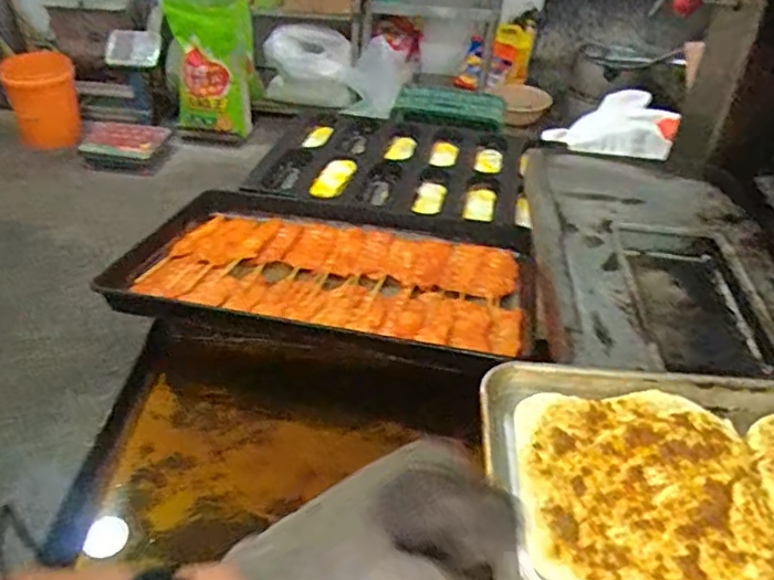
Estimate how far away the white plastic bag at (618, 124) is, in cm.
155.4
